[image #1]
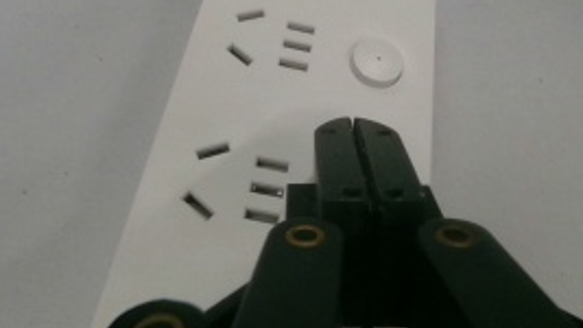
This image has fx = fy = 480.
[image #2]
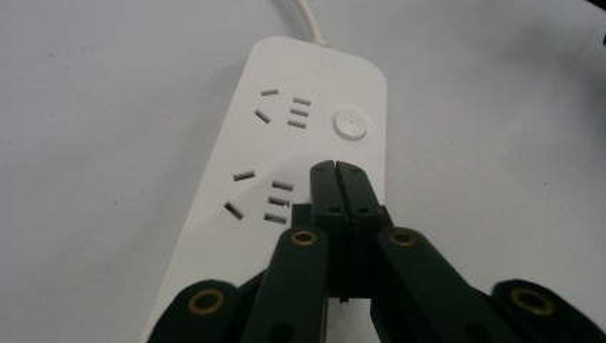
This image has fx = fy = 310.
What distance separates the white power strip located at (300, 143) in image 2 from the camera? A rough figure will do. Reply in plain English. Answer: The white power strip located at (300, 143) in image 2 appears at a camera distance of 12 centimetres.
